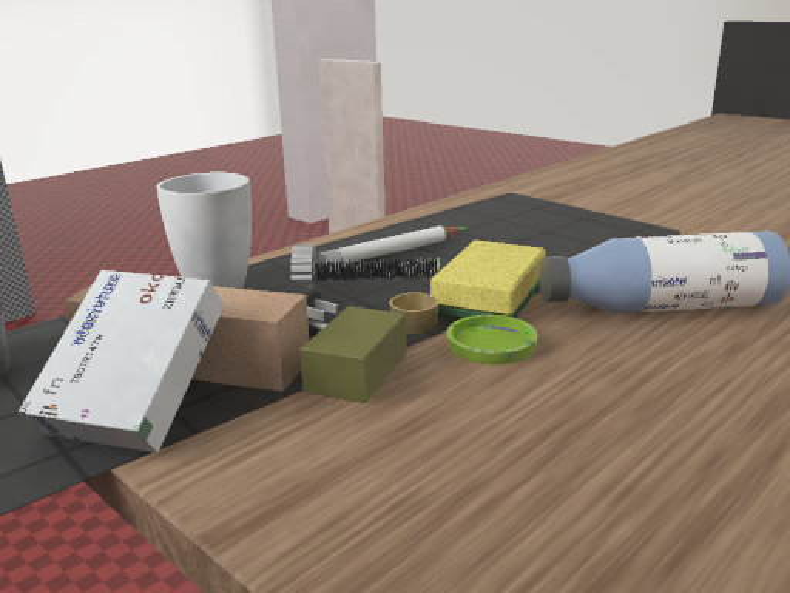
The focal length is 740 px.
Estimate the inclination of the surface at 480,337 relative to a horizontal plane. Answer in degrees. 0
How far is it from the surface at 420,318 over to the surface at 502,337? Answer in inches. 2
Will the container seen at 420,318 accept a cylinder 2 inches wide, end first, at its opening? No.
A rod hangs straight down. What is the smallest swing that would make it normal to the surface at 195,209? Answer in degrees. 88
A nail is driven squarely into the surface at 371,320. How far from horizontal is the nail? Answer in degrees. 90
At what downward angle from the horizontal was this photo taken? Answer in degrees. 22
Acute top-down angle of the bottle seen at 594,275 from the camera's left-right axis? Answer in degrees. 5
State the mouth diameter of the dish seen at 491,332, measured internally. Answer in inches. 2
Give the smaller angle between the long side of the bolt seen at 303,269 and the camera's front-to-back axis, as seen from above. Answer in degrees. 90
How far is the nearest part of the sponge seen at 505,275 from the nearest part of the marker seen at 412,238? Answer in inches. 3
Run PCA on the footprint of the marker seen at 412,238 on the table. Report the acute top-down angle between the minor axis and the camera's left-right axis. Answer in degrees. 58
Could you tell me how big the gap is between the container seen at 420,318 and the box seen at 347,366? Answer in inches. 1
